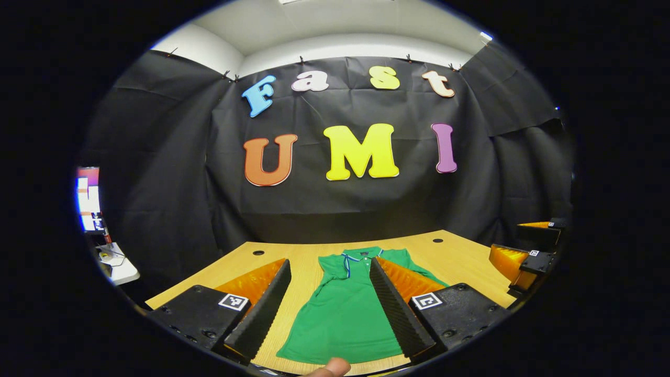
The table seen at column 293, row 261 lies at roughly 57 centimeters from the camera.
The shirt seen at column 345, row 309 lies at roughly 29 centimeters from the camera.
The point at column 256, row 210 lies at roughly 77 centimeters from the camera.
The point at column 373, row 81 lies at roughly 77 centimeters from the camera.
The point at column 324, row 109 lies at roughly 78 centimeters from the camera.
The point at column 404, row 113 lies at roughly 75 centimeters from the camera.
